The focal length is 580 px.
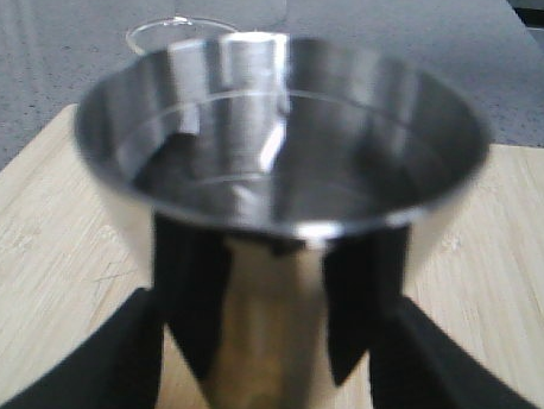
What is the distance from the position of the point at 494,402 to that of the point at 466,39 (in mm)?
454

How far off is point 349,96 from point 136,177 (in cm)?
4.7

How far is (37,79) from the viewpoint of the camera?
1.246 ft

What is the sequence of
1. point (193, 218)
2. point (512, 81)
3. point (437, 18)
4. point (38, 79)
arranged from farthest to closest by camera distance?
1. point (437, 18)
2. point (512, 81)
3. point (38, 79)
4. point (193, 218)

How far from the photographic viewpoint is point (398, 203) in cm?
11.6

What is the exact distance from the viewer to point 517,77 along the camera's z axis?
1.379 feet

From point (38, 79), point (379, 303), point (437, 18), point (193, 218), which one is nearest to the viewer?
point (193, 218)

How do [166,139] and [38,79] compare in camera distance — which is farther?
[38,79]

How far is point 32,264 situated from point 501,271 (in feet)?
0.557

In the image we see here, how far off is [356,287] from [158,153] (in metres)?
0.055

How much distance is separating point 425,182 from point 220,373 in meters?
0.050

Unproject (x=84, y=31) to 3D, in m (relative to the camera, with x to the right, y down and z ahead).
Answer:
(-0.148, -0.137, 0.457)

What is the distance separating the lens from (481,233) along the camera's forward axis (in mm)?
238

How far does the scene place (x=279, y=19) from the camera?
1.655 ft

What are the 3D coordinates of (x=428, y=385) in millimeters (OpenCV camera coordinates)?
(23, 26, 89)

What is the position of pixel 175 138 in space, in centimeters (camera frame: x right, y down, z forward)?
(-2.0, -1.3, 11.7)

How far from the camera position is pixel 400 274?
82mm

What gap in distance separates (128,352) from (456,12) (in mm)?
537

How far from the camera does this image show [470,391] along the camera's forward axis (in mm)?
82

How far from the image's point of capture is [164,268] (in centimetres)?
7.3

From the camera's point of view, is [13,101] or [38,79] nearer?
[13,101]

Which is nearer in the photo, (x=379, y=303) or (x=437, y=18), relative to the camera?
(x=379, y=303)

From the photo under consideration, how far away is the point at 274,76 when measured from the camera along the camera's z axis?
0.403 feet
